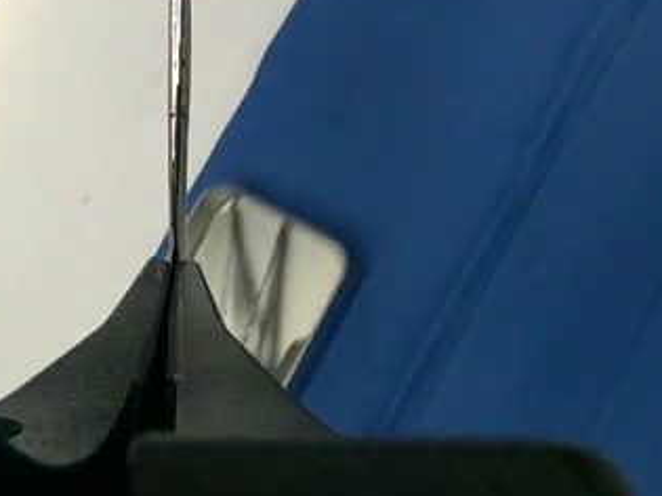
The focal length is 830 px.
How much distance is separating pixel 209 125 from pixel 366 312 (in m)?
0.138

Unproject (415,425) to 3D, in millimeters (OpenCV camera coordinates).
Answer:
(38, 83, 408)

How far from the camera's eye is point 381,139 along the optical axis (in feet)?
1.428

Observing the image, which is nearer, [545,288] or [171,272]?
[171,272]

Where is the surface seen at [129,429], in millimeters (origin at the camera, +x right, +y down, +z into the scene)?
(-19, 17, 76)

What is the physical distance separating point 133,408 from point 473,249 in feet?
1.133

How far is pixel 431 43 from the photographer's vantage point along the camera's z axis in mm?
438

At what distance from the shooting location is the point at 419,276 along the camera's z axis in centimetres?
41.9

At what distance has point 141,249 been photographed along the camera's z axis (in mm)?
456

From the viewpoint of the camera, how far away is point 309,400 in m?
0.421

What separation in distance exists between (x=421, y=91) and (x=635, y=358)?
0.531 feet

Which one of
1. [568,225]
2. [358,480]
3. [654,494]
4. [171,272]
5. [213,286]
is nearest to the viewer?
[358,480]

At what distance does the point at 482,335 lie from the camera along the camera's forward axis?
0.408 meters

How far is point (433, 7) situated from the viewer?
0.440 meters

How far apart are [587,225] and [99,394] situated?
1.157 feet

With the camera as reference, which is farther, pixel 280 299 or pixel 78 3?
pixel 78 3

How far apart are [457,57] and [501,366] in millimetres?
157

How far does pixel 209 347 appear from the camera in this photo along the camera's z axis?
3.95 inches

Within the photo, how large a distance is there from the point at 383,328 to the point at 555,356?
7.9 centimetres

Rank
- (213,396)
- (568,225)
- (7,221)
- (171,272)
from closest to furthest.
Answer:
(213,396), (171,272), (568,225), (7,221)

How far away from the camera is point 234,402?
0.084 meters

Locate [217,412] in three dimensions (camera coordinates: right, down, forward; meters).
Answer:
(-0.011, 0.016, 0.082)

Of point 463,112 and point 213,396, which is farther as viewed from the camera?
point 463,112
